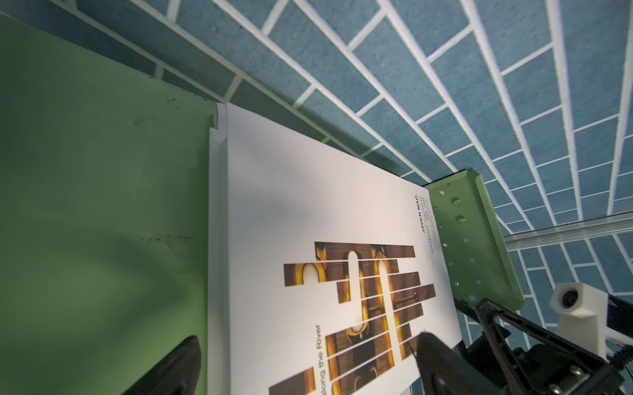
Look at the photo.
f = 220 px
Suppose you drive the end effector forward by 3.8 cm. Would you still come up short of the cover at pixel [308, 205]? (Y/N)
Y.
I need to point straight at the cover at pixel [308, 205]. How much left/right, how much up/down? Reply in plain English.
0 cm left and 2 cm up to line up with the cover at pixel [308, 205].
